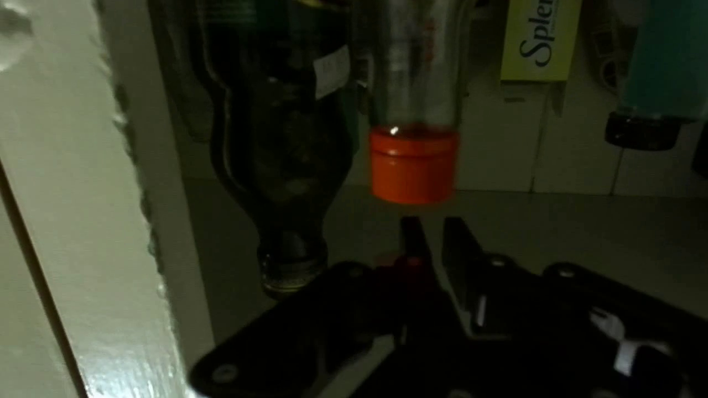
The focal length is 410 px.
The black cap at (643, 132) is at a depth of 27.7cm.
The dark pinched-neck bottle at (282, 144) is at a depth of 16.4cm.
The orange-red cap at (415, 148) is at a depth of 13.2cm.
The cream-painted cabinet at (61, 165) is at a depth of 11.9cm.
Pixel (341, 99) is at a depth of 16.8cm.
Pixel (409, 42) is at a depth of 12.5cm.
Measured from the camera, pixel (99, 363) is 15.1cm away.
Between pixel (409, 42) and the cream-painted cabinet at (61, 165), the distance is 11.0cm.
